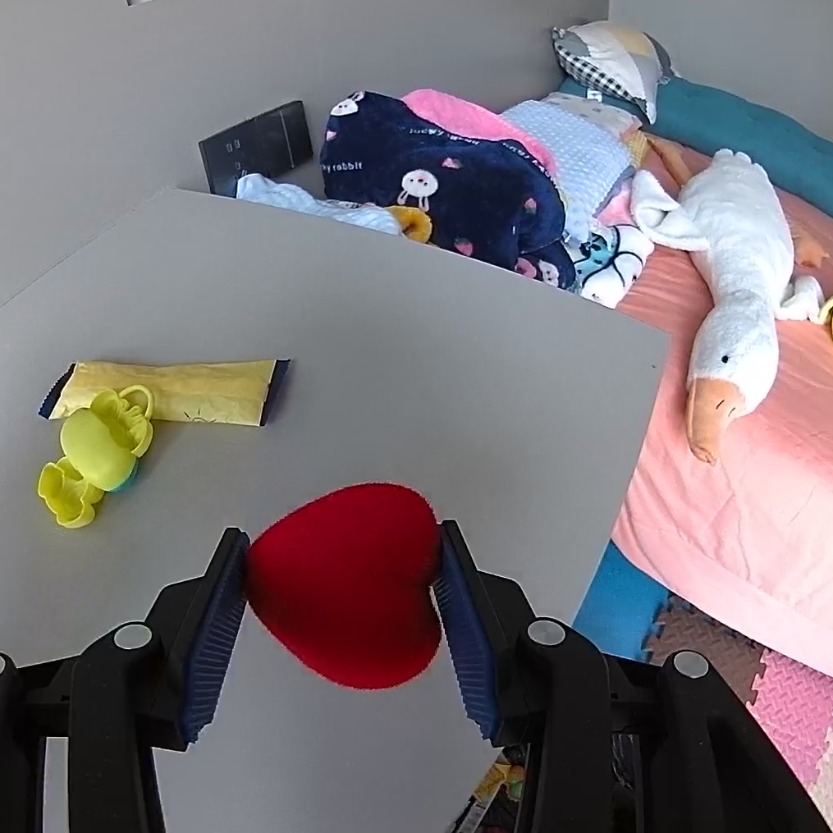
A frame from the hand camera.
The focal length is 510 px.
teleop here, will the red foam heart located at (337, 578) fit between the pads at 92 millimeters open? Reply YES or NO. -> YES
